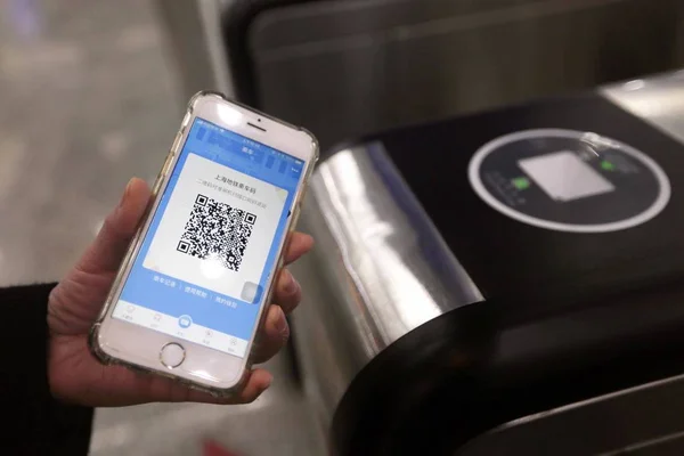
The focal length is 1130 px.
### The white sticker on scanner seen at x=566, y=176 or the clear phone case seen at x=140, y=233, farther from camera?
The white sticker on scanner

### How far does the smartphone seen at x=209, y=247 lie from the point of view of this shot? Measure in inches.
Roughly 22.4 inches

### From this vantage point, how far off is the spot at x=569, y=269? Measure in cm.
Roughly 59.3 centimetres

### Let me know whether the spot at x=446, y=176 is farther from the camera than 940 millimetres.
No

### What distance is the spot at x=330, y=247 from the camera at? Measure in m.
Roughly 0.655 metres

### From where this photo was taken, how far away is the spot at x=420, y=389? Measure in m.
Roughly 0.562 metres

